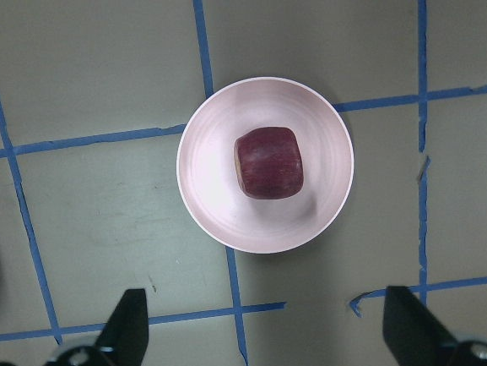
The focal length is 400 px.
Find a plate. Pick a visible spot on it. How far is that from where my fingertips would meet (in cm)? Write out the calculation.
Where the fingertips would meet: at (264, 297), depth: about 15.9 cm
Plate: at (205, 204), depth: about 45.4 cm
Ahead = object depth - fingertip depth = 45.4 - 15.9 = 29.5 cm
Right of the fingertips: about -4.7 cm
Down from the fingertips: about -3.6 cm
Distance = sqrt(ahead^2 + right^2 + down^2) = sqrt(29.5^2 + (-4.7)^2 + (-3.6)^2) = 30.1 cm
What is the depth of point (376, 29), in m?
0.42
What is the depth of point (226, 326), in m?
0.51
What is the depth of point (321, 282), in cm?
49.4
